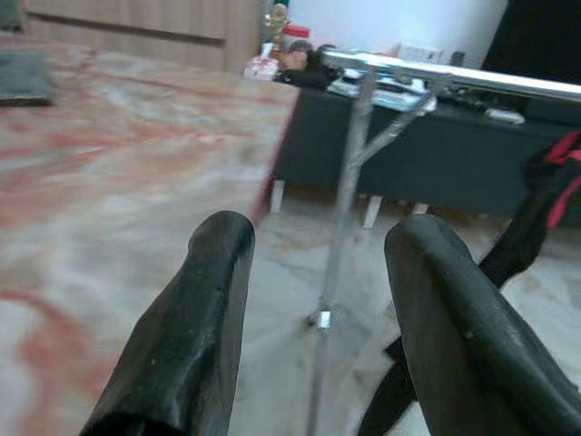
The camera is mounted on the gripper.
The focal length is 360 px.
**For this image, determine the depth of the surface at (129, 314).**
17.6 centimeters

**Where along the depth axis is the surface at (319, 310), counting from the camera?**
71.4 centimeters

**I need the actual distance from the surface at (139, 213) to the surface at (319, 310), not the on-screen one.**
52.4 centimeters

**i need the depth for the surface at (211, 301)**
6.4 centimeters

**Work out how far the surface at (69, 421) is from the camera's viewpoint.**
13.4 centimeters

